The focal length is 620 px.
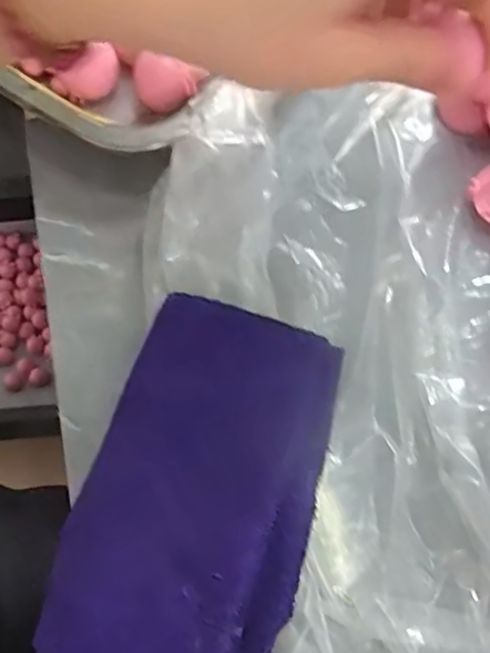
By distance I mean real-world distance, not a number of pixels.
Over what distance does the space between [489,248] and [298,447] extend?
0.14m

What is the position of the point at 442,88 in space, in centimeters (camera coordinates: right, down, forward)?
(7.0, -8.4, 23.6)

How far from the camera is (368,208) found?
295 mm

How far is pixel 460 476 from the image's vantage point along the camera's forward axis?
22.7 cm

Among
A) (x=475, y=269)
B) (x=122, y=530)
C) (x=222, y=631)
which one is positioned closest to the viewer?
(x=222, y=631)

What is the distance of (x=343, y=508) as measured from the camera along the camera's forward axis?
234 millimetres

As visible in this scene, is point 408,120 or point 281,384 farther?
point 408,120

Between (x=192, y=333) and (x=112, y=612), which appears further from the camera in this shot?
(x=192, y=333)

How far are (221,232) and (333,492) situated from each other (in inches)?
4.72

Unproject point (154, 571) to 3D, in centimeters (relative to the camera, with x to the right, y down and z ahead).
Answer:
(-3.3, 8.9, 21.6)

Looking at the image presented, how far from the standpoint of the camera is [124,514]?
227 millimetres

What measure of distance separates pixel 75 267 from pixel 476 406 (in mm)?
183

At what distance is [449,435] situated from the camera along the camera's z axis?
234mm

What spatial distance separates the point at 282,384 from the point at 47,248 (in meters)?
0.13

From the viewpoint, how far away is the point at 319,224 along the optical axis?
0.29 m

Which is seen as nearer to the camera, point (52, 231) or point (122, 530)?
point (122, 530)

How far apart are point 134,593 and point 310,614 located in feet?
0.21

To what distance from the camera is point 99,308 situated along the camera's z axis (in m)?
0.28

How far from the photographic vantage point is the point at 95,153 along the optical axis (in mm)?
316

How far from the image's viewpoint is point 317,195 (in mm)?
297

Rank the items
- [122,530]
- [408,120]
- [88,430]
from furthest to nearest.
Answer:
[408,120] > [88,430] > [122,530]

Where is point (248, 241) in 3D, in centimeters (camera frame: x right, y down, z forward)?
(0.2, -3.6, 27.8)

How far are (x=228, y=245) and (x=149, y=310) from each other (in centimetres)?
4.4
